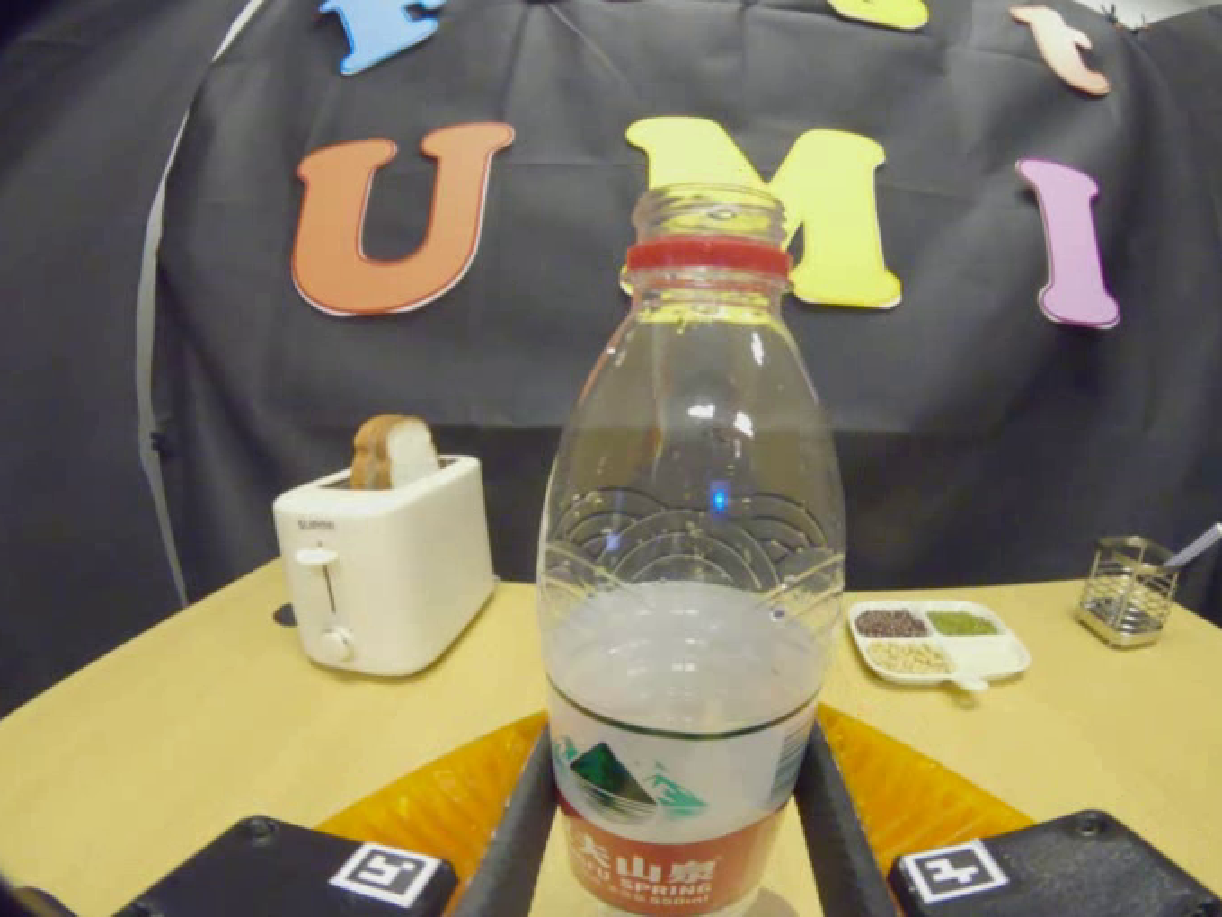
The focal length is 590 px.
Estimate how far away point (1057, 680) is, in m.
0.399
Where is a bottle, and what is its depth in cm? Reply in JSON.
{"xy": [692, 572], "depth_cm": 9.0}
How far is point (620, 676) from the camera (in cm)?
9.3
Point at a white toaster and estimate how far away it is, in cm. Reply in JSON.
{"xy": [380, 545], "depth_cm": 38.2}
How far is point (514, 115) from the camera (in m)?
0.598
